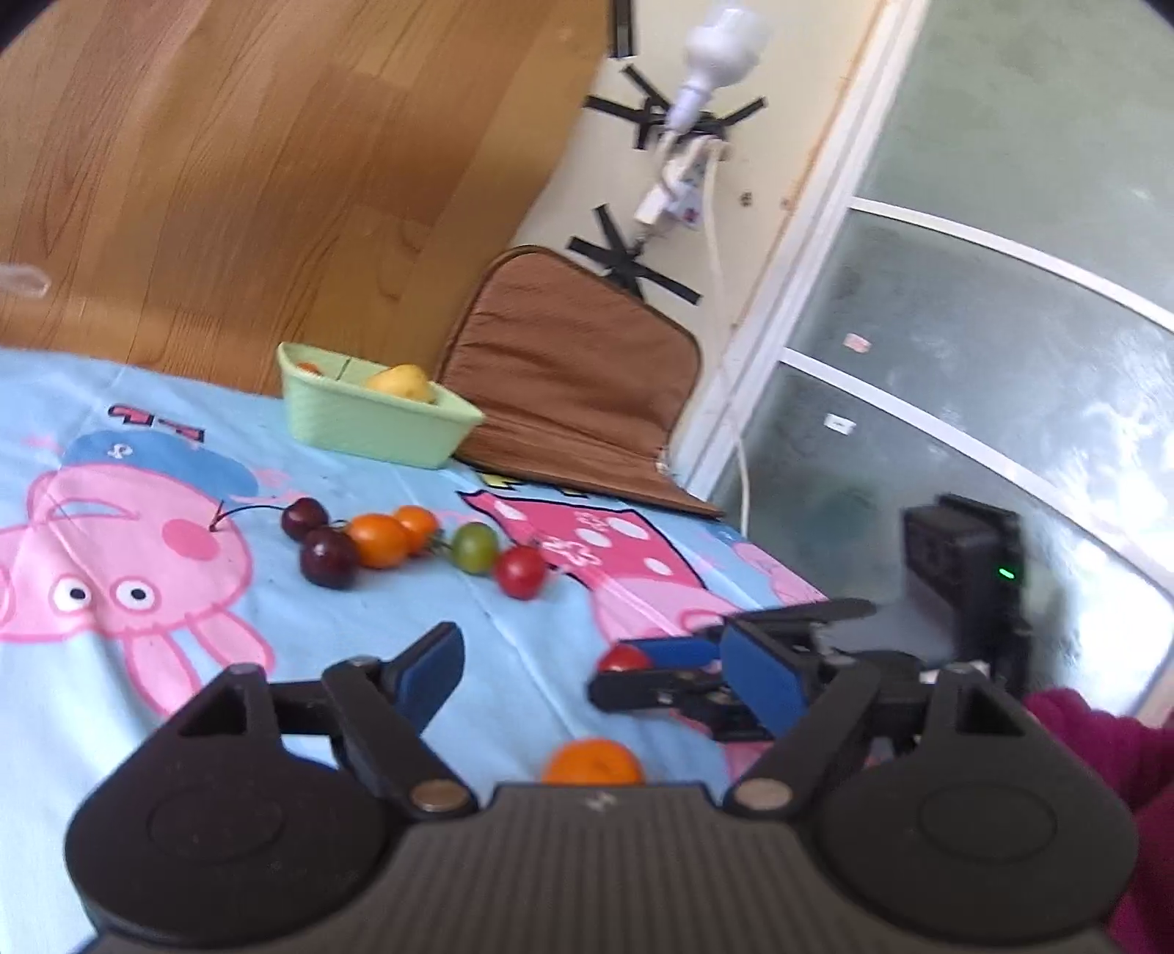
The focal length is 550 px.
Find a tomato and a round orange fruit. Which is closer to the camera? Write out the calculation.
Tomato: pixel (623, 658), depth ≈ 24.6 cm
Round orange fruit: pixel (593, 763), depth ≈ 17.1 cm
Depths: 17.1 < 24.6
Answer: round orange fruit
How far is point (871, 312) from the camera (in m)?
0.665
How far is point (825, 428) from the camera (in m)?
0.708
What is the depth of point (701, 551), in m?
0.525
